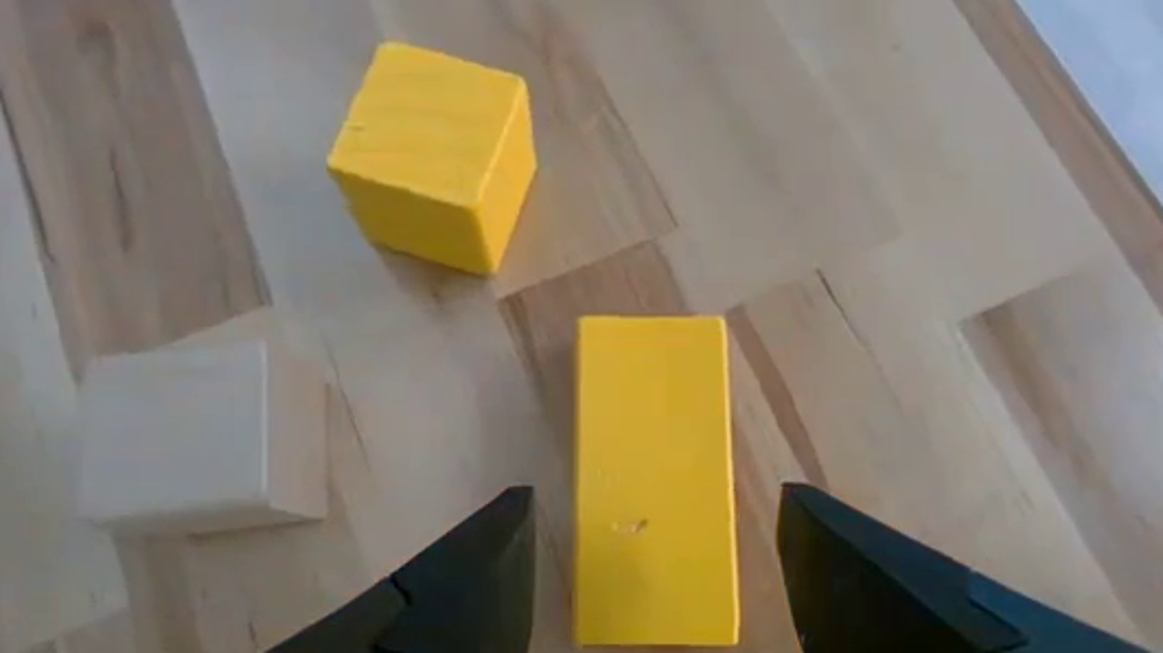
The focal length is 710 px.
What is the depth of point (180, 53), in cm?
16.9
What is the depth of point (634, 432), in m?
0.133
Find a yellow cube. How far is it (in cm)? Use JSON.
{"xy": [432, 161], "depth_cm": 13.0}
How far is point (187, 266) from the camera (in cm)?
15.5
